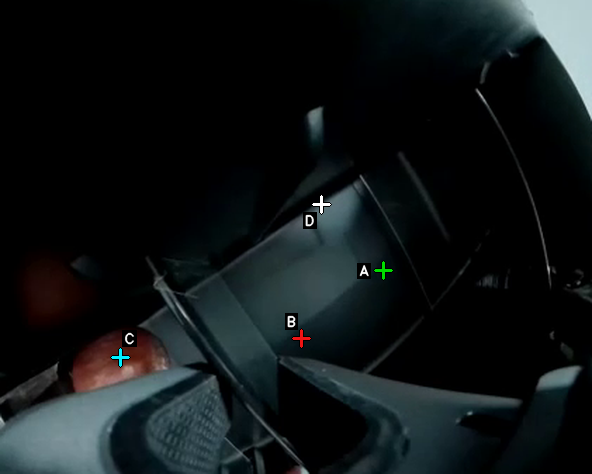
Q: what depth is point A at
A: Approximately 34.3cm.
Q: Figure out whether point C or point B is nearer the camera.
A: point C
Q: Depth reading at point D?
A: It's about 32.5cm away.
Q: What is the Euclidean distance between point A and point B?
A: roughly 17.0cm
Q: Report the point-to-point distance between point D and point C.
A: I get 30.3cm.
